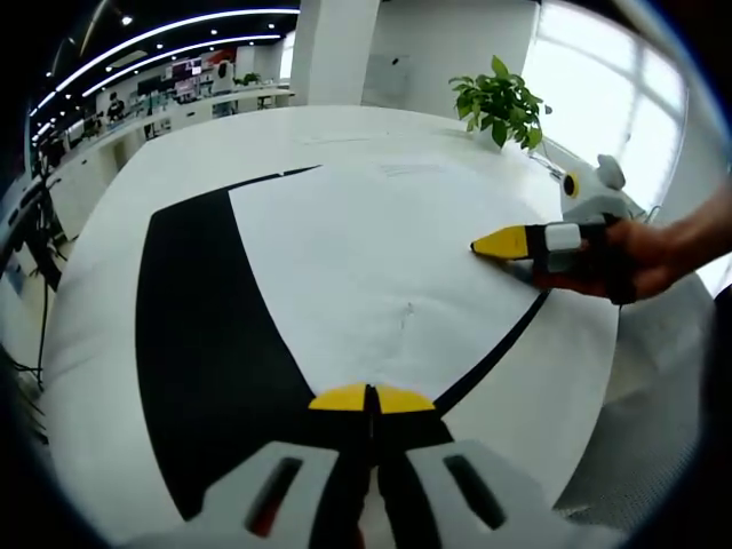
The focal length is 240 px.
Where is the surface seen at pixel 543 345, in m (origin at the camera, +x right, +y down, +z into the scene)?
(0.147, 0.060, 0.157)

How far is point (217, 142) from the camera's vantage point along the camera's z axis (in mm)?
403

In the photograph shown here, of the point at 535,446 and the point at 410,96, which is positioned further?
the point at 410,96

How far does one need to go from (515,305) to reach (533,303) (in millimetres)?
40

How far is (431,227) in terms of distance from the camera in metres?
0.23

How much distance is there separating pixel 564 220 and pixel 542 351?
6.09 inches

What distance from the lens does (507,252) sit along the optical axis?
0.18m

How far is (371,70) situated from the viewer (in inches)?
100.80

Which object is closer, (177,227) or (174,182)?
(177,227)

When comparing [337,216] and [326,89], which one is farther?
[326,89]

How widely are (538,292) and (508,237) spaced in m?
0.06

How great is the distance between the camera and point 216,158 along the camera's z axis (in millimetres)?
329

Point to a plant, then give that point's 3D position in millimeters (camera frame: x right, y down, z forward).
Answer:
(501, 106), at (463, -585, 595)

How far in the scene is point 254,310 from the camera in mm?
146

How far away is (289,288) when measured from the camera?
0.16m

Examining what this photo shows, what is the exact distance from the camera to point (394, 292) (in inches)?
6.65

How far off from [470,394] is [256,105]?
522.3 centimetres

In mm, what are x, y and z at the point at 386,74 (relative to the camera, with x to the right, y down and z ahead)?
(235, -2734, 2465)
